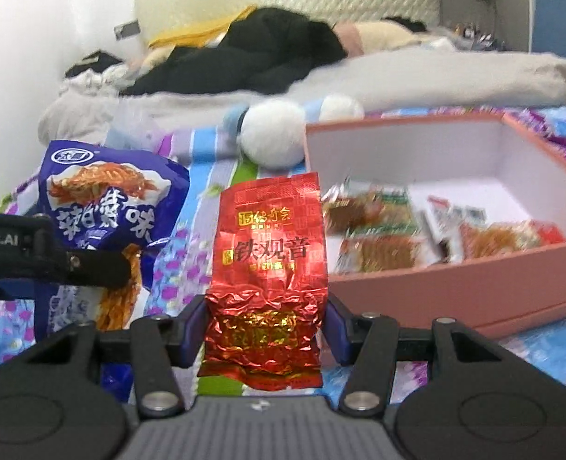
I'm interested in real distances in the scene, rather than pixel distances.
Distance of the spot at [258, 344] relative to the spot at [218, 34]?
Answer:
73.7 inches
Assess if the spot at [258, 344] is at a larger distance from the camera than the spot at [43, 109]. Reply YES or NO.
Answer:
NO
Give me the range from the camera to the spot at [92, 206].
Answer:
6.8 inches
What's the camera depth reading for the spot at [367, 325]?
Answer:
3.8 inches
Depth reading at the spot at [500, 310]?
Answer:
10.4 inches
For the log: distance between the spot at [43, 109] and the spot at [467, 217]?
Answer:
75.5 inches
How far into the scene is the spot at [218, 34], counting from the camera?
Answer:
63.4 inches
